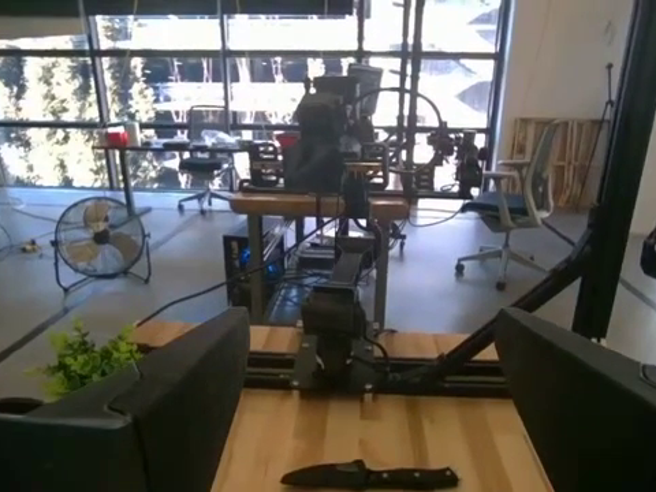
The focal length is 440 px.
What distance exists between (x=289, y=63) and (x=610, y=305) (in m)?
4.199

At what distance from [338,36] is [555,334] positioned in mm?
4536

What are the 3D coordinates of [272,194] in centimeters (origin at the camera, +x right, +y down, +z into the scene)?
(-24.1, -22.4, 194.5)

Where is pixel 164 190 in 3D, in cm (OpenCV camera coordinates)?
(-169.1, -57.4, 463.2)

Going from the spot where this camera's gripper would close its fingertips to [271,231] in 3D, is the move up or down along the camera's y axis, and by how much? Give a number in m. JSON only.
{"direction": "up", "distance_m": 0.095}

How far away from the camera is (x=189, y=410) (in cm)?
7.2

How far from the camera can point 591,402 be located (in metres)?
0.071

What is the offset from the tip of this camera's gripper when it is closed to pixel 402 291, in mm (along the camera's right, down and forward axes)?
(465, 273, 2716)

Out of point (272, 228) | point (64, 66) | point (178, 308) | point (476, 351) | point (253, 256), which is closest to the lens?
point (476, 351)

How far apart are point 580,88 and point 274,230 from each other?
3.274 m

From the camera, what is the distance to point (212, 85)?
173.08 inches

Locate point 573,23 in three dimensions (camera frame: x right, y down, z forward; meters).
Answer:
(2.132, -1.930, 3.762)

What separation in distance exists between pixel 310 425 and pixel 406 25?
13.804ft

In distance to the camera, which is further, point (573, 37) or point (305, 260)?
point (573, 37)

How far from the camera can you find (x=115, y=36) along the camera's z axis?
4.356 meters

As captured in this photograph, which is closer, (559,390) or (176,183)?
(559,390)

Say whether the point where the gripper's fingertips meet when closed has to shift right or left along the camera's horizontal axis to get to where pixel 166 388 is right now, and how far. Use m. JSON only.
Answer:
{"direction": "left", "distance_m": 0.037}

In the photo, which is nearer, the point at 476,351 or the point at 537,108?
the point at 476,351

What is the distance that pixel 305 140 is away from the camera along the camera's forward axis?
0.561 metres

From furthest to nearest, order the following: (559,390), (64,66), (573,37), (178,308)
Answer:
(64,66) > (573,37) > (178,308) > (559,390)

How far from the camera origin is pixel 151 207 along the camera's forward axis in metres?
4.778

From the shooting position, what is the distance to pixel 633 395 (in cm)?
6.3

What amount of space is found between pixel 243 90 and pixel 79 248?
88.62 inches

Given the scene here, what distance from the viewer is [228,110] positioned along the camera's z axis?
4.446 meters

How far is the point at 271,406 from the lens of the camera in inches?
24.87

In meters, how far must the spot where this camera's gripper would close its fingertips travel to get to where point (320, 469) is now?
0.466
